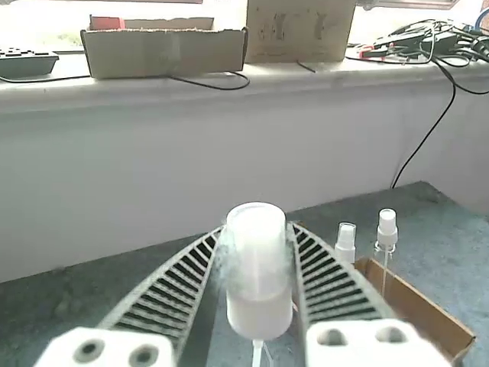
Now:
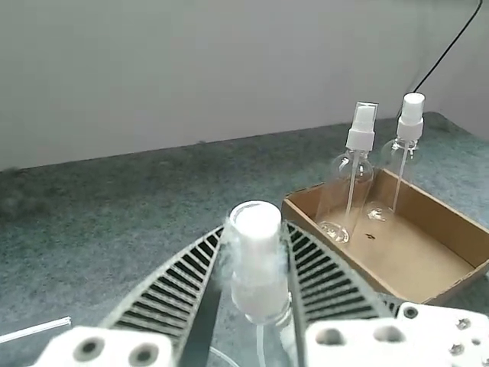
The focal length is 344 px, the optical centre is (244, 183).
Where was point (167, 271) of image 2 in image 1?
on the gripper
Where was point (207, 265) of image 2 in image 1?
on the gripper
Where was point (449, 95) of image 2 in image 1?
[437, 165]
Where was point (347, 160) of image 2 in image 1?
hidden
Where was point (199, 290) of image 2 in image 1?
on the gripper
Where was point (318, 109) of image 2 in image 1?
[316, 190]
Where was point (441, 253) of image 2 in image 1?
hidden
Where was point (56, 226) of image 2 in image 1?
hidden
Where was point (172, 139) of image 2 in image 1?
[188, 228]
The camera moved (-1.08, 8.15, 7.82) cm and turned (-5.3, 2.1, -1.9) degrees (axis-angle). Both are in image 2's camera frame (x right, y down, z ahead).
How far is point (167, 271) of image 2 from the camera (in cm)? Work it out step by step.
Match in image 1: it moves with the camera, so can't triangulate
Depth by eye ≈ 10.1 cm
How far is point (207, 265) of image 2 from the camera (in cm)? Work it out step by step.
Match in image 1: it moves with the camera, so can't triangulate
Depth by eye ≈ 10.7 cm
